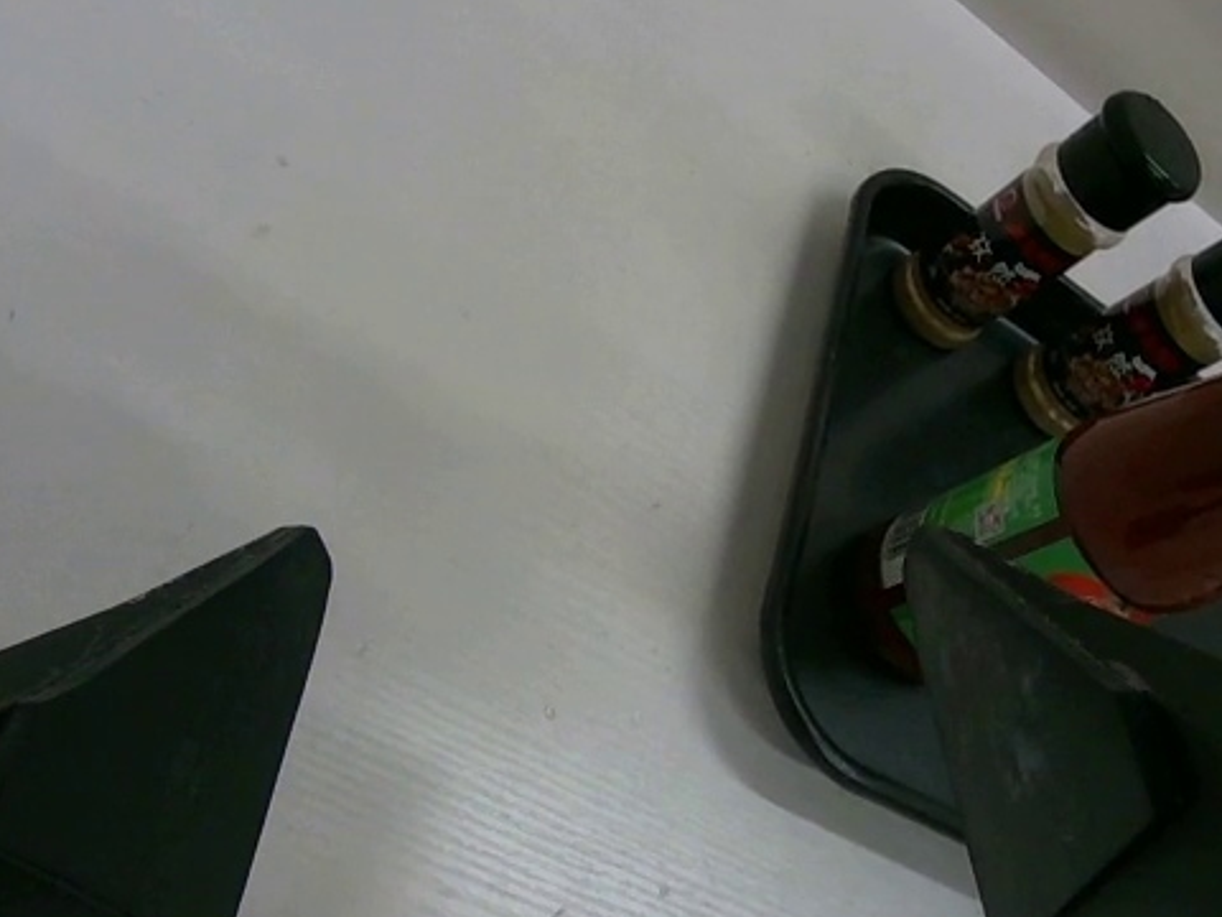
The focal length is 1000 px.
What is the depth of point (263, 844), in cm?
20.0
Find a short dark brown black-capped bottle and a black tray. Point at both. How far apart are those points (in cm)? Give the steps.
Short dark brown black-capped bottle: pixel (1129, 164), depth ≈ 30.3 cm
Black tray: pixel (907, 419), depth ≈ 35.5 cm
Offset in the image plane ≈ 9.5 cm
Depth offset = 35.5 − 30.3 = 5.2 cm
Distance = √(offset in the image plane² + depth offset²) = √(9.5² + 5.2²) = 10.8 cm
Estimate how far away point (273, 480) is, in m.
0.232
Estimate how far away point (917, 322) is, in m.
0.372
